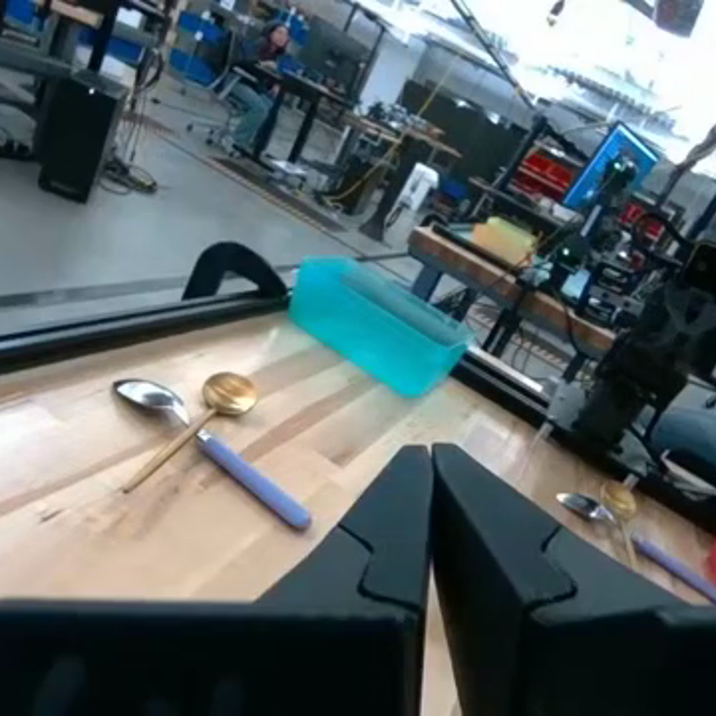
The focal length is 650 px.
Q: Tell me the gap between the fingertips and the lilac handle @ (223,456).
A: About 0.317 m from the lilac handle @ (223,456).
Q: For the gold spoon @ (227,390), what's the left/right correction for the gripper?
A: Close to 0.120 m left.
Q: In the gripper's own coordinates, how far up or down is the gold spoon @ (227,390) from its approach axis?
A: In the gripper frame, the vertical correction needed to align with the gold spoon @ (227,390) is 0.125 m down.
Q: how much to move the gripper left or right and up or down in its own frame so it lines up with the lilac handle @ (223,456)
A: The gripper should go 0.107 m left and 0.138 m down.
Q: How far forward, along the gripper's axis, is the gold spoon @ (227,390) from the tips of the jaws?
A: Close to 0.341 m.
